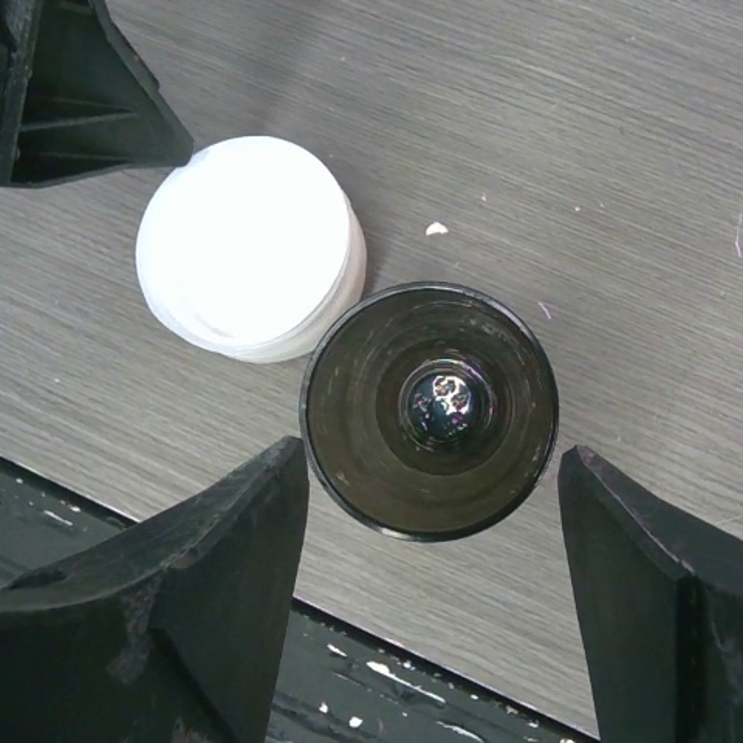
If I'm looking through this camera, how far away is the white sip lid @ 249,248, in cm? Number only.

26.9

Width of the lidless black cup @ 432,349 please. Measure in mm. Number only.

88

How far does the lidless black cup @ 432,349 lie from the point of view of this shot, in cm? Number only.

24.2

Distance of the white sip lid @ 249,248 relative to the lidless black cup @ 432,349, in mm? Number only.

89

